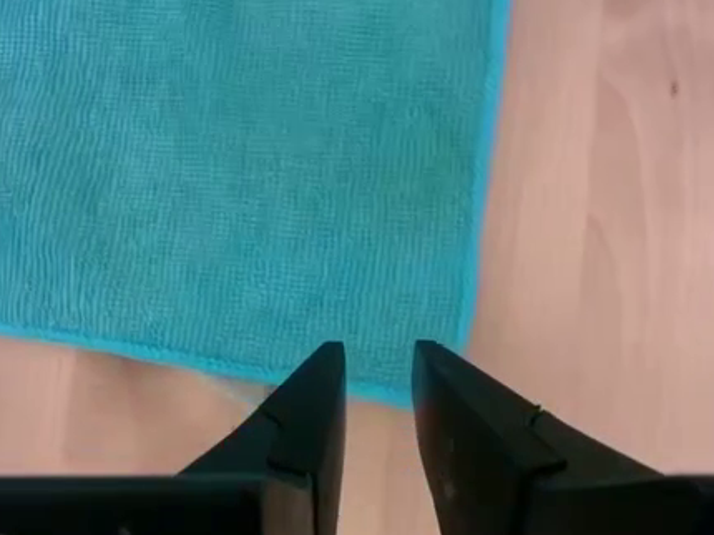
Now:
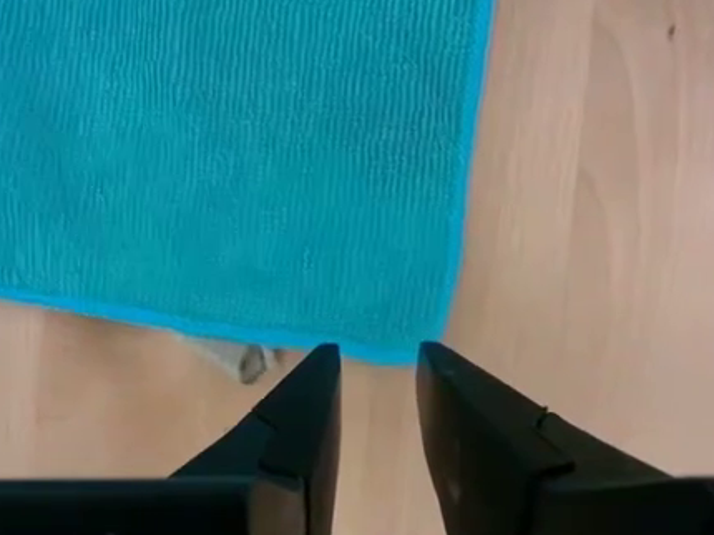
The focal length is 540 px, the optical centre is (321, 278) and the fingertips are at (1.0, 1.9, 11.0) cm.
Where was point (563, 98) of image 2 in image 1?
[571, 149]
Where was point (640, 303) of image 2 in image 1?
[652, 340]
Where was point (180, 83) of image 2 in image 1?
[208, 139]
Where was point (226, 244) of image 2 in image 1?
[249, 288]
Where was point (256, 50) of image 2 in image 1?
[279, 108]
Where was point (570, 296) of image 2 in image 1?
[583, 335]
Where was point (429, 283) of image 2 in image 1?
[445, 325]
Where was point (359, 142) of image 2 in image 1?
[376, 192]
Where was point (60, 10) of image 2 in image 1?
[100, 75]
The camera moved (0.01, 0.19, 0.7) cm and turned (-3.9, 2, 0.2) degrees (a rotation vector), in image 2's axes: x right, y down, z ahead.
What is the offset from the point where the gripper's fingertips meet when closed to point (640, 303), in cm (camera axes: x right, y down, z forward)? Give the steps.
Match in image 1: (652, 340)
Lens distortion: small
With the camera's turn undone = (652, 340) rotated by (3.9, -2, -0.2) degrees = (625, 301)
Disparity in x = 625 - 640 = -15 px
Pixels from centre = 625 - 321 = 304 px
Depth = (focal length * move right - pixels from centre * move ahead) / disparity = (540 * 0.01 - 304 * 0.7) / (-15) = (5.4 - 212.8) / (-15) = -207.4 / (-15) = 13.8 cm
Right of the camera = (x - centre x) * depth / focal length = (640 - 321) * 13.8 / 540 = 8.2 cm
Down from the camera = (y - centre y) * depth / focal length = (303 - 278) * 13.8 / 540 = 0.6 cm
From the fingertips = (right, down, depth) - fingertips = (8.2, 0.6, 13.8) - (1.0, 1.9, 11.0) = (7.2, -1.3, 2.8) cm
Between the fingers? no
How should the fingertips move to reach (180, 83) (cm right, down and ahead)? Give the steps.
Match in image 1: (208, 139)
Lens distortion: small, but there's too little parallax to triangulate reliably
Depth ~ 15.0 cm
Right of the camera = (x - centre x) * depth / focal length = (180 - 321) * 15.0 / 540 = -3.9 cm
Down from the camera = (y - centre y) * depth / focal length = (83 - 278) * 15.0 / 540 = -5.4 cm
From the fingertips = (right, down, depth) - fingertips = (-3.9, -5.4, 15.0) - (1.0, 1.9, 11.0) = (-4.9, -7.3, 4.0) cm
Between the fingers? no
